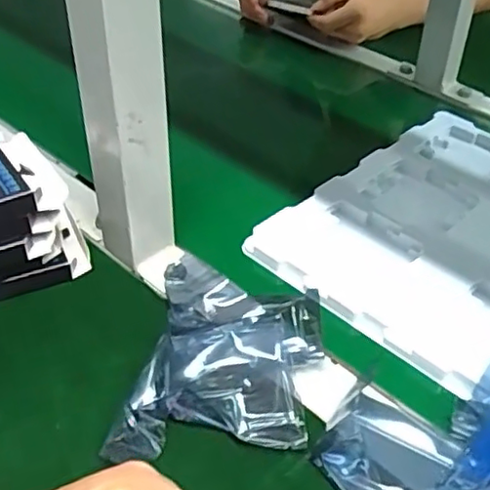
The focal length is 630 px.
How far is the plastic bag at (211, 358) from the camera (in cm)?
40.8
